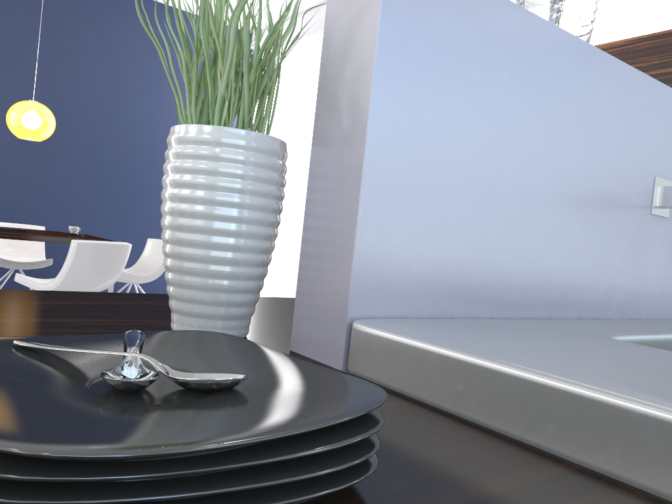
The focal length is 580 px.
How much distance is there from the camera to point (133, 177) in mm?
6732

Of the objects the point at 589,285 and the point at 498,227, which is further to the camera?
the point at 589,285

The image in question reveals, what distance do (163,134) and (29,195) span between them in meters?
1.62

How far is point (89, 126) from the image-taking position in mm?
6405

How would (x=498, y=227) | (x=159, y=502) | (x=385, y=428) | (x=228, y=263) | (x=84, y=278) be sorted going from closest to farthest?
1. (x=159, y=502)
2. (x=385, y=428)
3. (x=228, y=263)
4. (x=498, y=227)
5. (x=84, y=278)

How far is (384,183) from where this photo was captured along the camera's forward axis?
613 mm

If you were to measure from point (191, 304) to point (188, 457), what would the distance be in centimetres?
44

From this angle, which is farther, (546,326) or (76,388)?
(546,326)

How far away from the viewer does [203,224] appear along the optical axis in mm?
652

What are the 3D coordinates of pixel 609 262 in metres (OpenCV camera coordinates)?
(0.42, 0.02, 0.90)

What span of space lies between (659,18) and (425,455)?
4.22 meters

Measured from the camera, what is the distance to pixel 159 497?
23 centimetres

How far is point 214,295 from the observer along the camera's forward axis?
67 cm

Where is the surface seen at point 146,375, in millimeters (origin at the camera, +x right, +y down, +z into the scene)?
(-115, 75, 352)

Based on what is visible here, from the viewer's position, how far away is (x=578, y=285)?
85 centimetres

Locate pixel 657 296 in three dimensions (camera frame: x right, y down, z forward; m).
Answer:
(0.56, 0.08, 1.00)

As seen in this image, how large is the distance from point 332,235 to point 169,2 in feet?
23.0

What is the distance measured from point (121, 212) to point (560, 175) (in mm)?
6515

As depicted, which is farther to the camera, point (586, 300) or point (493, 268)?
point (586, 300)

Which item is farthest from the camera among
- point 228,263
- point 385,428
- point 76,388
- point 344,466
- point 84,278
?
point 84,278

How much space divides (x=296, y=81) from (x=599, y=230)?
6.68 meters

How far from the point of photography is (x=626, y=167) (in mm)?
906

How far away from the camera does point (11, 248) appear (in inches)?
222
